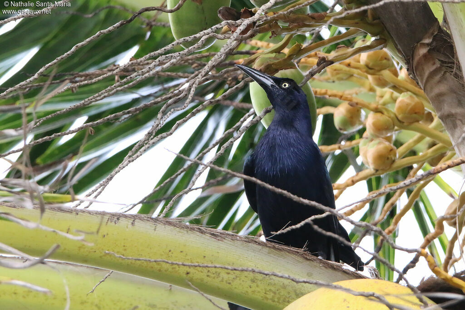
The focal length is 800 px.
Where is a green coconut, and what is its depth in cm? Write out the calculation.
Pixel: (287, 73)
Endpoints: (254, 66), (315, 111)
Size in pixels = sqrt((315 - 254)^2 + (111 - 66)^2) = 76 px
Real size: about 8.4 cm
Distance = focal length * real size / size in pixels = 800 * 8.4 / 76 = 88.4 cm
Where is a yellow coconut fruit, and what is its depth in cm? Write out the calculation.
Pixel: (376, 60)
Endpoints: (360, 58), (392, 61)
Size in pixels = sqrt((392 - 360)^2 + (61 - 58)^2) = 32 px
Real size: about 3.4 cm
Distance = focal length * real size / size in pixels = 800 * 3.4 / 32 = 85.0 cm
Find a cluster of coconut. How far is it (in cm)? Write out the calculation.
Pixel: (379, 121)
Endpoints: (372, 168), (387, 52)
Size in pixels = sqrt((387 - 372)^2 + (168 - 52)^2) = 117 px
Real size: about 12.5 cm
Distance = focal length * real size / size in pixels = 800 * 12.5 / 117 = 85.5 cm
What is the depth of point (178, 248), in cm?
70.2
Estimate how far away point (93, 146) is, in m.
1.019
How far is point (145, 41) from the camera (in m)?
1.121
